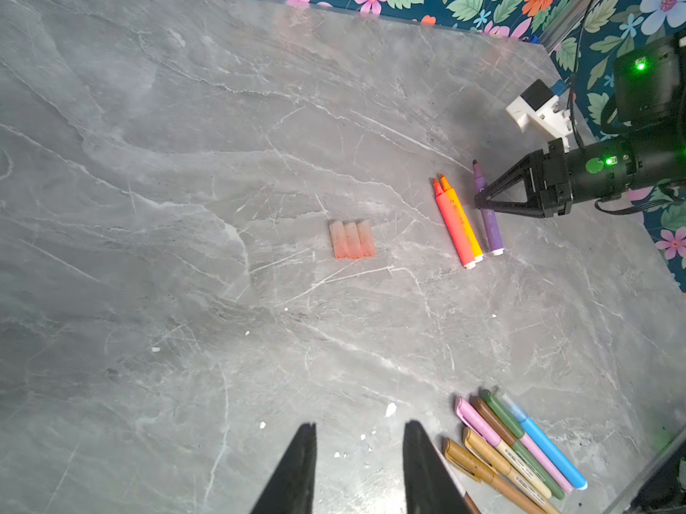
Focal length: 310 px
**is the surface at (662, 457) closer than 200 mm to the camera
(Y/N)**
N.

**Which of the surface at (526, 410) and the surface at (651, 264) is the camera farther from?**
surface at (651, 264)

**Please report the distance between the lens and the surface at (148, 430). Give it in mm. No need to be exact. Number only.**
238

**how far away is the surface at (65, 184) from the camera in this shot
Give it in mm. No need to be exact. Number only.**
282

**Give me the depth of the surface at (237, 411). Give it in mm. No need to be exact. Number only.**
258

